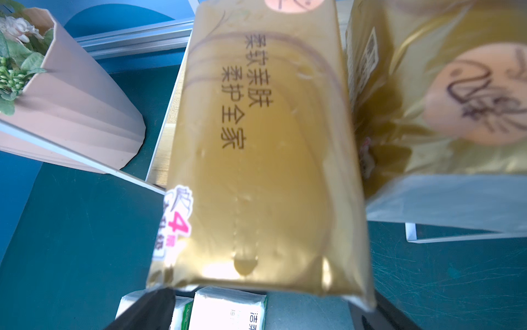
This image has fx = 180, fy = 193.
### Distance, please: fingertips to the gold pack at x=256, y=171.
60 mm

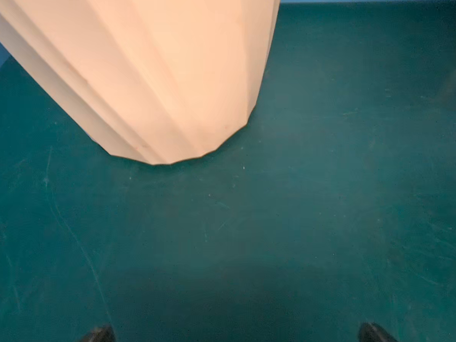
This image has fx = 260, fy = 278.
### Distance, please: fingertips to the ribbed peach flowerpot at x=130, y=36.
104 mm

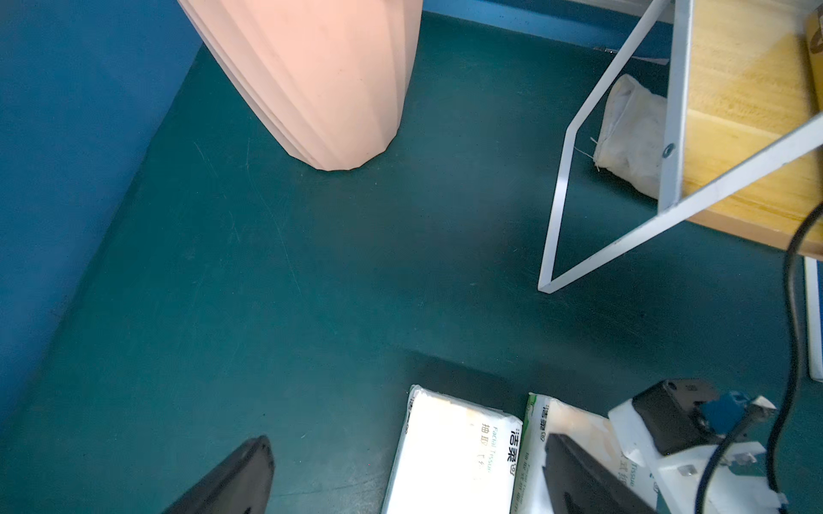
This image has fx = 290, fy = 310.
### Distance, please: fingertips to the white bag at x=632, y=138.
389 mm

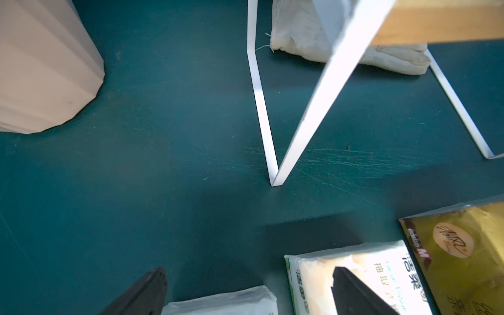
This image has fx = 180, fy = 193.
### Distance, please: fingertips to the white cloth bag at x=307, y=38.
272 mm

